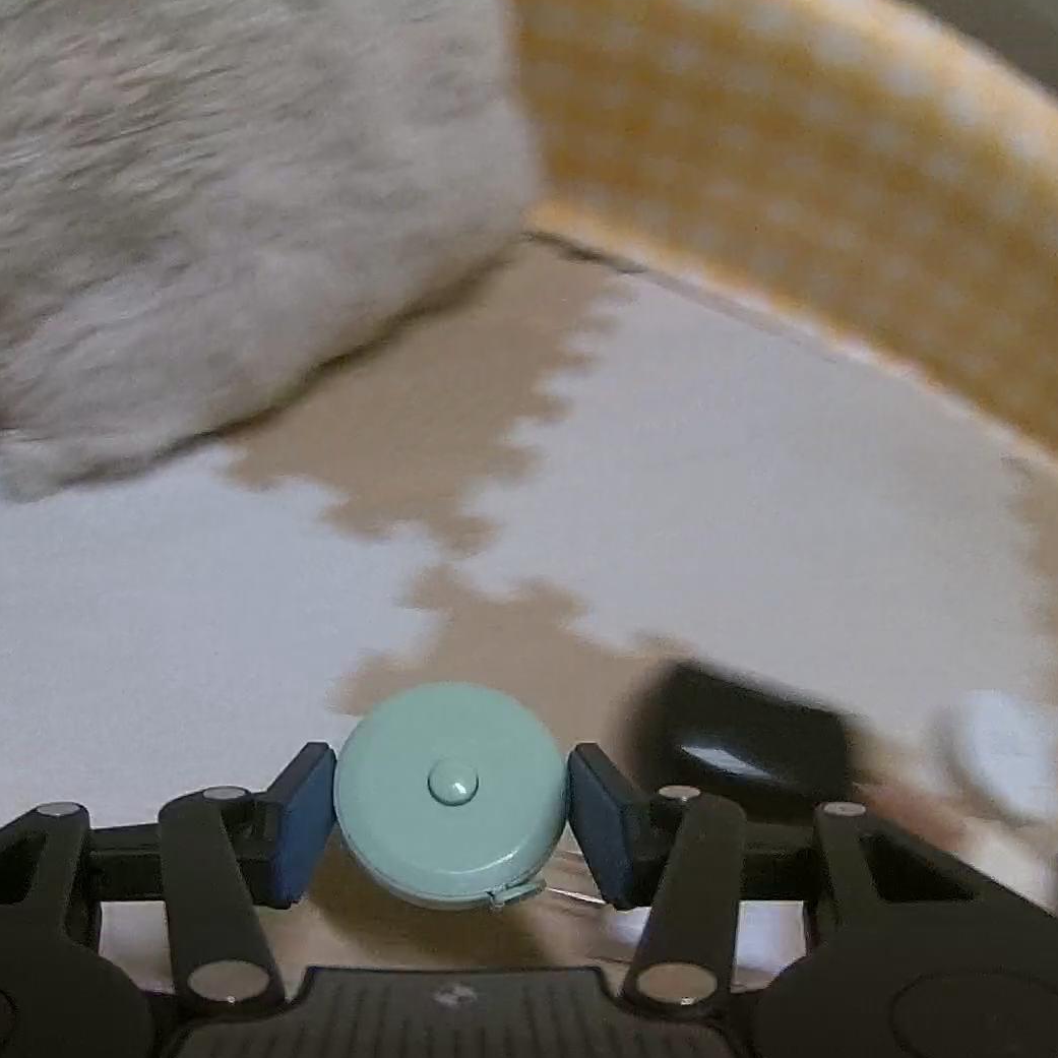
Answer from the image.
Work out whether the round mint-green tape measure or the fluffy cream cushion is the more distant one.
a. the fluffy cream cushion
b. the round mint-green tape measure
a.
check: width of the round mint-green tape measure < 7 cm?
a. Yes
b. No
a.
